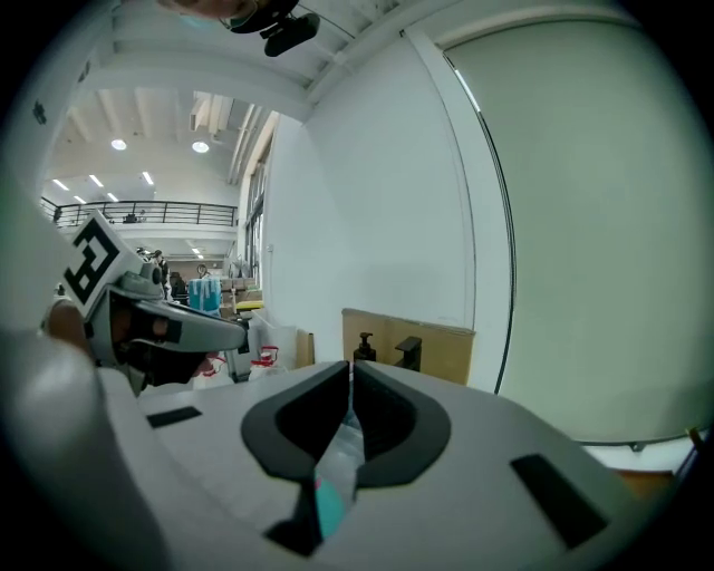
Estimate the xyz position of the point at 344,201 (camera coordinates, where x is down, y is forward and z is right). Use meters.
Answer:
(-0.436, 0.848, -0.068)

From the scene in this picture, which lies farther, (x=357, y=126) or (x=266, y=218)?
(x=266, y=218)

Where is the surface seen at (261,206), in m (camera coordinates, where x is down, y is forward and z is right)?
(-1.635, 3.167, -2.042)

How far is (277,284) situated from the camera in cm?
165.7

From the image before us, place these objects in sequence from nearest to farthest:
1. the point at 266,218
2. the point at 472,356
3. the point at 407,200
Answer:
the point at 472,356
the point at 407,200
the point at 266,218

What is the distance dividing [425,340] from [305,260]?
3.130 feet

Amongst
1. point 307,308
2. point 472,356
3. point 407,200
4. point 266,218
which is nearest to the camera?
point 472,356

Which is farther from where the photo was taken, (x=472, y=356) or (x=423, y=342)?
(x=423, y=342)

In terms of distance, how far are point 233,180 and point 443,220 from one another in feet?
21.834

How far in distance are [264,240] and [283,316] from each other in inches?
43.56

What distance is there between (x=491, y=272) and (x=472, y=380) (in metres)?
0.328

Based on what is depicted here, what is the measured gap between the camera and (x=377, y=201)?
0.689m

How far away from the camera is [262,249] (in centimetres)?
205.2

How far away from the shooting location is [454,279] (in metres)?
0.482

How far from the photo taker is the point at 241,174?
4.332 meters

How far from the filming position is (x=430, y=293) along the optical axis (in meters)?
0.543

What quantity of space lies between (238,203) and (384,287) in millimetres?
6113

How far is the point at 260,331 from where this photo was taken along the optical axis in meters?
1.236

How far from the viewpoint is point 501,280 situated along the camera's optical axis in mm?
372

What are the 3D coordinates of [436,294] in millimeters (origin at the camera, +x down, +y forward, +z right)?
(40, 525, 263)

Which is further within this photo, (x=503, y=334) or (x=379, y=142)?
(x=379, y=142)

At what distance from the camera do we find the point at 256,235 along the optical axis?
3.590m

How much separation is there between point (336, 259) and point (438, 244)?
54.5 cm
